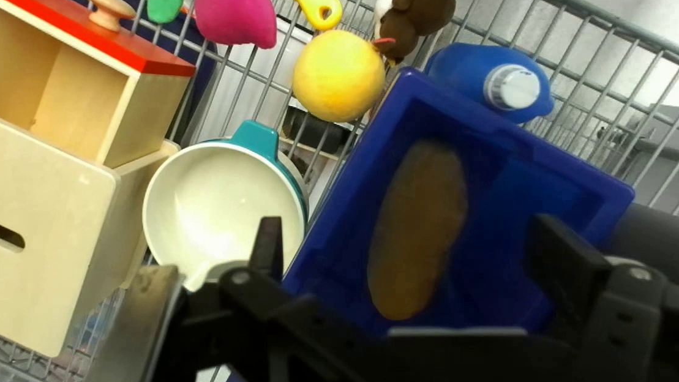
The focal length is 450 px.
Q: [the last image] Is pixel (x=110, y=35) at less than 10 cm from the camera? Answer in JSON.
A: {"answer": false}
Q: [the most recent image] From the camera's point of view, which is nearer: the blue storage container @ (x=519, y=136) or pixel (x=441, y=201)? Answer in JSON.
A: {"answer": "blue storage container @ (x=519, y=136)"}
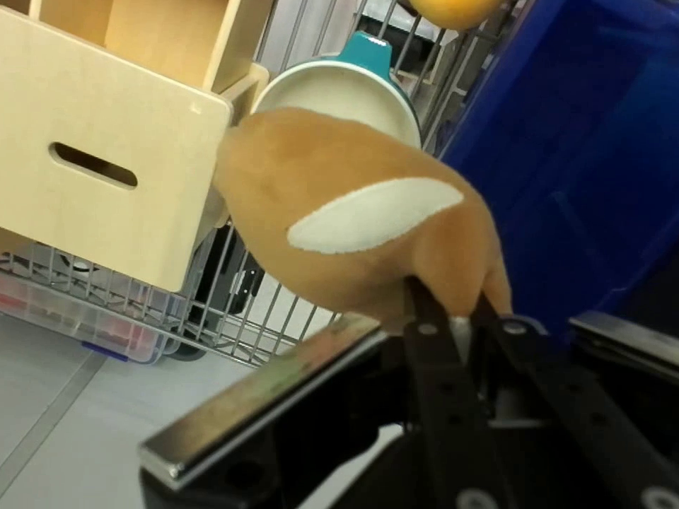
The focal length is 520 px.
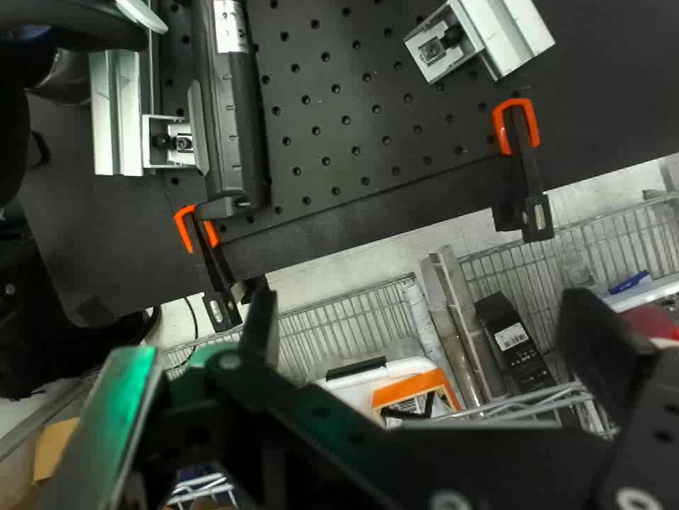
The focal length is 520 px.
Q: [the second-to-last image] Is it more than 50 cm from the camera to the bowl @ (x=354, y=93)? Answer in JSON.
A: {"answer": false}
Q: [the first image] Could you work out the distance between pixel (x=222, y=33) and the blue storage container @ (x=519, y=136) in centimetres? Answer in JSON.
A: {"answer_cm": 22.0}
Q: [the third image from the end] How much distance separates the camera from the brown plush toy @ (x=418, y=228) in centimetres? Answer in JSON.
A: {"answer_cm": 32.0}
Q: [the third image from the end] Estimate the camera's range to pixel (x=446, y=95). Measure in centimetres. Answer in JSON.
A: {"answer_cm": 22.8}
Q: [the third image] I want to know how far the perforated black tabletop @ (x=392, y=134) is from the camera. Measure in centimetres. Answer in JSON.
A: {"answer_cm": 41.3}
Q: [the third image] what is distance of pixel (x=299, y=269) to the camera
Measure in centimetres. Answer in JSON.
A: {"answer_cm": 126.0}
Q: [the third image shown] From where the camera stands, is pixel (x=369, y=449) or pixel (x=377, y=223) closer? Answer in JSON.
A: {"answer": "pixel (x=369, y=449)"}
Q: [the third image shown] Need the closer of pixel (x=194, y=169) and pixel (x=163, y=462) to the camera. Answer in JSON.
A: {"answer": "pixel (x=163, y=462)"}
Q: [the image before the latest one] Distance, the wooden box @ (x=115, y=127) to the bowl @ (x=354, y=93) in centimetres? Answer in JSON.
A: {"answer_cm": 16.7}
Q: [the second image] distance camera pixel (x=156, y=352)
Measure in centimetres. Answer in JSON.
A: {"answer_cm": 113.8}
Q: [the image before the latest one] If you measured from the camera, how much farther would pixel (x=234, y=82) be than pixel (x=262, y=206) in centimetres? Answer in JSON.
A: {"answer_cm": 20.0}
